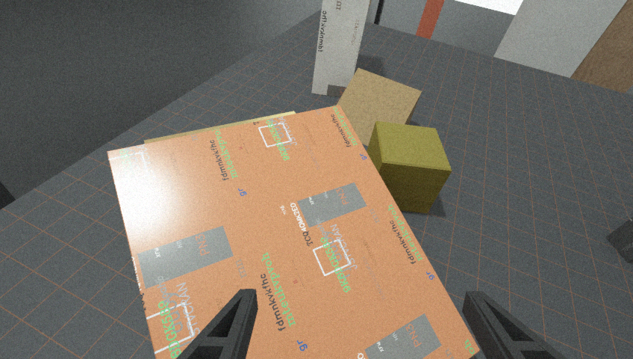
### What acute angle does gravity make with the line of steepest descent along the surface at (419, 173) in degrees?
Around 0°.

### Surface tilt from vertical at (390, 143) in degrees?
Around 90°.

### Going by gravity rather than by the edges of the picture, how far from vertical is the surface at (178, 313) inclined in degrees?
Around 72°.

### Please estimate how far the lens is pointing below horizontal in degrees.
Around 45°.

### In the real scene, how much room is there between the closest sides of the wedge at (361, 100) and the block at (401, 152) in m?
Around 0.023 metres.

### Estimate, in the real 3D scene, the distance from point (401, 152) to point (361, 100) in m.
Around 0.138 metres.

